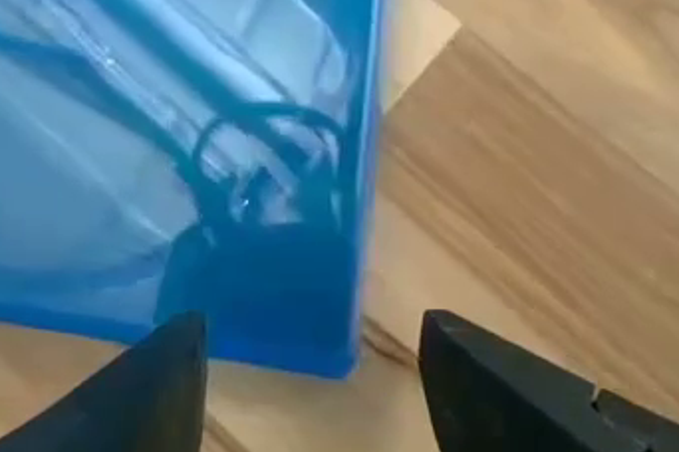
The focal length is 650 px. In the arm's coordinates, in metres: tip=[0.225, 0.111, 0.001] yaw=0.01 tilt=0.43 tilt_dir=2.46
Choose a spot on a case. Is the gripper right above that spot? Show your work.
Case: pixel (70, 112)
Going straight down, the gripper lands at: (335, 319)
Offset right in the image ≈ -0.055 m
Offset up in the image ≈ 0.040 m
Image right, in the arm's axes = (cos(yaw), sin(yaw)) = (cos(0.01), sin(0.01)) = (1.000, 0.010)
Image up, in the arm's axes = (-sin(yaw), cos(yaw)) = (-0.010, 1.000)
Move = offset right * image right + offset up * image up = -0.055 * (1.000, 0.010) + 0.040 * (-0.010, 1.000) = (-0.055, 0.039) m
Target = tip + move = (0.225, 0.111) + (-0.055, 0.039) = (0.170, 0.150) m
Distance to move = sqrt((-0.055)^2 + 0.039^2) = 0.067 m
Lined up (within 0.02 m)? 0.067 >= 0.02, so no
